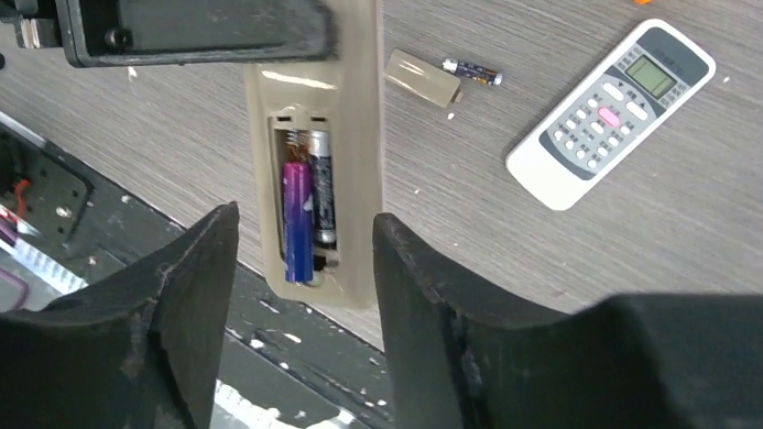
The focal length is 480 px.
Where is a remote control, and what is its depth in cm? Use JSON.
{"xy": [655, 68], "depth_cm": 30.2}
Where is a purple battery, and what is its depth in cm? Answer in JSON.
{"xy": [295, 178], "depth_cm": 16.8}
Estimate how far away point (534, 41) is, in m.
0.335
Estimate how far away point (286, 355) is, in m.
0.406
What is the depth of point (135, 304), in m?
0.074
